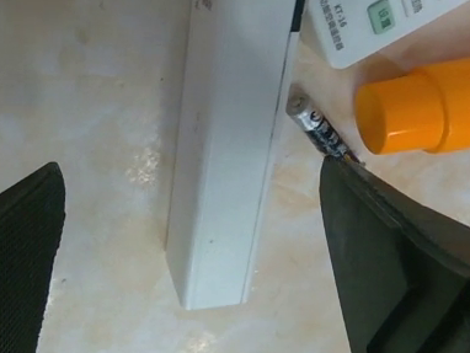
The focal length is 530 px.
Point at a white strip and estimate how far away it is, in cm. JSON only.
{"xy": [241, 54], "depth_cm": 14.6}
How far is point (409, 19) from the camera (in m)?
0.162
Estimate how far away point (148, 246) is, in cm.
20.2
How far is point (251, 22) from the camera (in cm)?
14.3
